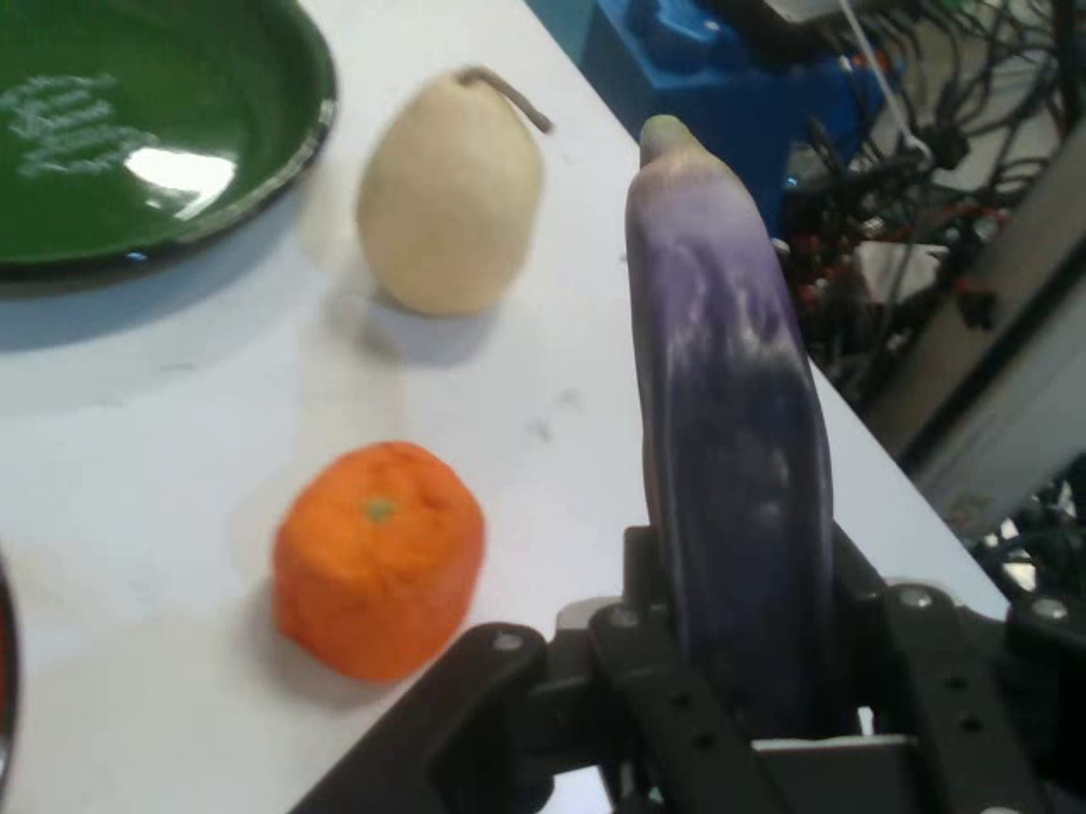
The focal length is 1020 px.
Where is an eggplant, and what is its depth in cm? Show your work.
Location: (737, 450)
Edges: (644, 434), (822, 420)
Size in pixels = √((822 − 644)² + (434 − 420)²) = 179 px
Physical size ≈ 2.7 cm
Depth = focal length × physical size / size in pixels = 1020 × 2.7 / 179 = 15.4 cm
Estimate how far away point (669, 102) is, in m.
1.00
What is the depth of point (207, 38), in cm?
46.5
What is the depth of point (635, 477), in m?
0.37
